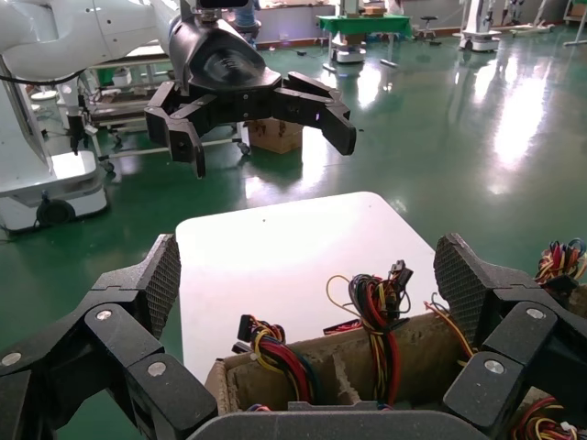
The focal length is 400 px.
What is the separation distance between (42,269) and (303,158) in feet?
5.258

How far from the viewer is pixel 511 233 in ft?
6.191

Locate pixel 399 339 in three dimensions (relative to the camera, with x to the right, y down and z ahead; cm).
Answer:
(10.1, 11.5, 38.5)

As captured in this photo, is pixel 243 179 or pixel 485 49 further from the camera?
pixel 485 49

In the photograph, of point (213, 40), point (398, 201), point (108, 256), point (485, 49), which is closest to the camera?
point (213, 40)

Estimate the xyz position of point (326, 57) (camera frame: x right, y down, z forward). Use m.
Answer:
(0.420, -2.062, 5.100)

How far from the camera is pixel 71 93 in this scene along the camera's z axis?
2067mm

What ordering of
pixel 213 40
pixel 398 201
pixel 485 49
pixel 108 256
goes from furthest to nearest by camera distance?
pixel 485 49 → pixel 398 201 → pixel 108 256 → pixel 213 40

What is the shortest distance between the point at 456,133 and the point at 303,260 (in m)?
2.434

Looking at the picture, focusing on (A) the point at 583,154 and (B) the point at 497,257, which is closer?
(B) the point at 497,257

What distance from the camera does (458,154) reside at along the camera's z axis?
2.616 m

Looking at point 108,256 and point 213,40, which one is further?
point 108,256

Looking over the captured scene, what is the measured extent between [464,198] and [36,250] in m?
2.117

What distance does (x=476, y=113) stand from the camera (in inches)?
127.16

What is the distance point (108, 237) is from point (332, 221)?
1269 millimetres

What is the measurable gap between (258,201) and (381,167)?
2.695 feet

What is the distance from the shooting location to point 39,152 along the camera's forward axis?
1.649 meters

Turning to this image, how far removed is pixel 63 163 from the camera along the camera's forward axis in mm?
1870

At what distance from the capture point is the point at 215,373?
344mm

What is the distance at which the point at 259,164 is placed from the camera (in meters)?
2.531

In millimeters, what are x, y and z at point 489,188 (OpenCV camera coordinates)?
(1074, -173, 2233)

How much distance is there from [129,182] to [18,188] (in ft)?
2.343

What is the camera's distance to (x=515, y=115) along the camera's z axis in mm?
3184
